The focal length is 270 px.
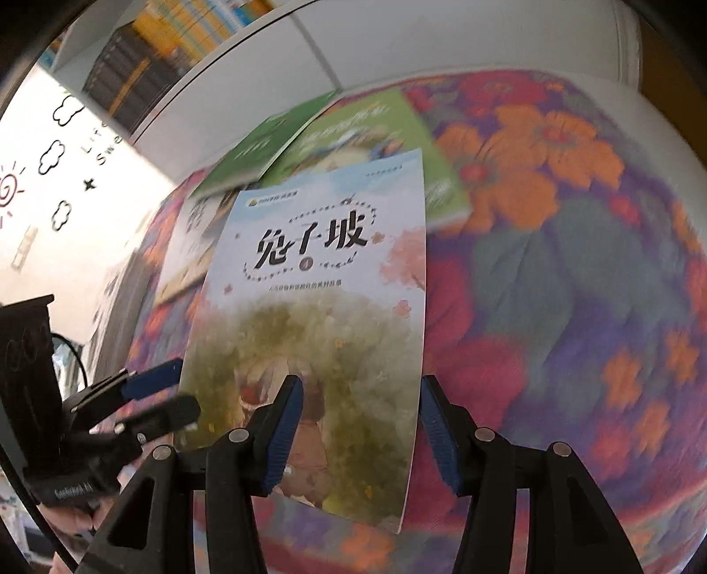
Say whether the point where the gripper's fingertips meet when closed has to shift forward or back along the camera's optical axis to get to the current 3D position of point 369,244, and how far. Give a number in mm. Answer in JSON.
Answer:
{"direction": "forward", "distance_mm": 34}

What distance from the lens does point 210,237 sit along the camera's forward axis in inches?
10.08

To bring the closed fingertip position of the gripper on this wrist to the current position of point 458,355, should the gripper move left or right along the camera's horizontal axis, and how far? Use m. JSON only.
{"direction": "right", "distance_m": 0.048}

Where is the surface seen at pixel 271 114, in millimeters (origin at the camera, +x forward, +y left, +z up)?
(375, 152, 358)

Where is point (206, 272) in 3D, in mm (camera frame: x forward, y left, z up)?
(232, 145, 39)

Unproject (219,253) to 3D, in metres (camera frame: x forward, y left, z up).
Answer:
(0.218, 0.122, 0.054)

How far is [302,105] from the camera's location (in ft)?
1.075

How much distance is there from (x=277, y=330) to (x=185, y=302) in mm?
152

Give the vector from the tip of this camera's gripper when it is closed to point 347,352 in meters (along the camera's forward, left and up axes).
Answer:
(0.015, 0.006, 0.016)

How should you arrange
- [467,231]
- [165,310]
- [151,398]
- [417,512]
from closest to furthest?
[417,512] < [467,231] < [151,398] < [165,310]

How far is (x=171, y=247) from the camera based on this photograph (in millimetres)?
299

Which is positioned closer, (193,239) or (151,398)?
(151,398)

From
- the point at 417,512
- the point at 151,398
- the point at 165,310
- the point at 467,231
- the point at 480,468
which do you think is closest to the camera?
the point at 480,468

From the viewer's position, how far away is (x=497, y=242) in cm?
13.4

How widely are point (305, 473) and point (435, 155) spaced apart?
227mm

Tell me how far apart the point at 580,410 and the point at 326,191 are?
0.717 ft

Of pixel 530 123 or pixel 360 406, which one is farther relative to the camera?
pixel 530 123

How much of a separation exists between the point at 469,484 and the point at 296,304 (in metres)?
0.137

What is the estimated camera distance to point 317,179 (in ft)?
0.685

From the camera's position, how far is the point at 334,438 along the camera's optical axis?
130 millimetres

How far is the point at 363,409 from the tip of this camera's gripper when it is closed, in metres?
0.012

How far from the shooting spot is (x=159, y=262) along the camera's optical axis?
319 millimetres

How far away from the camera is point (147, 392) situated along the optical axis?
15.6cm

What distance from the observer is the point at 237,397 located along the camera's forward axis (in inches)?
6.23

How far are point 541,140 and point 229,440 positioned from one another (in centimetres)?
26.3

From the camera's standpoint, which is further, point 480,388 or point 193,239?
point 193,239

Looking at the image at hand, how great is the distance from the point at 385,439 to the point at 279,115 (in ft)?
1.561
